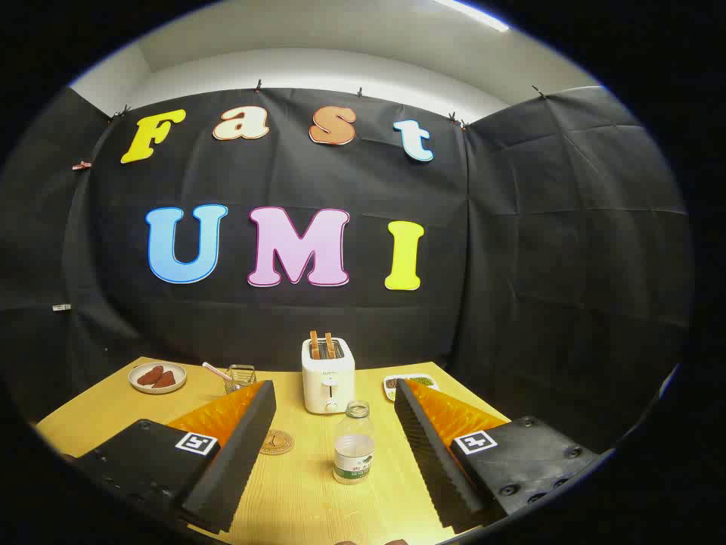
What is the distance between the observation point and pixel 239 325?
73.8 centimetres

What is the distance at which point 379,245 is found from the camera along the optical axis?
35.37 inches

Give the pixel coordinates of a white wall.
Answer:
(317, 64)

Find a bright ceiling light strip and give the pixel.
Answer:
(472, 14)

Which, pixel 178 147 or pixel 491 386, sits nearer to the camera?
pixel 178 147

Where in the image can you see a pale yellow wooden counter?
(302, 492)

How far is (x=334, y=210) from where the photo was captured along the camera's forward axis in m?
0.848

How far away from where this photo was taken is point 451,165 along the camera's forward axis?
3.395 feet

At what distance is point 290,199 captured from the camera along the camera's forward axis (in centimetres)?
80.1

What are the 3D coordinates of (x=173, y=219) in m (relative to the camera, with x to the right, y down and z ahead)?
(-0.657, -0.228, 0.667)

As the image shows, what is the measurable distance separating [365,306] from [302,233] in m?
0.365

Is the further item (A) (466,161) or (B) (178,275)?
(A) (466,161)

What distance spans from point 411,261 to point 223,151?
0.875m

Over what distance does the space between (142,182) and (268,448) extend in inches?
42.81

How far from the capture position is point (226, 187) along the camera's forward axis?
0.730 metres

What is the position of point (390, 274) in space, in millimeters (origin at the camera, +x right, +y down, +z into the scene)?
(102, 7, 909)

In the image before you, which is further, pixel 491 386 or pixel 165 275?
pixel 491 386

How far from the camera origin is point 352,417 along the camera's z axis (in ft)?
0.781

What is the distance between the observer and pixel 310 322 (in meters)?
0.807

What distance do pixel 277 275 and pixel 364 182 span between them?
1.667ft
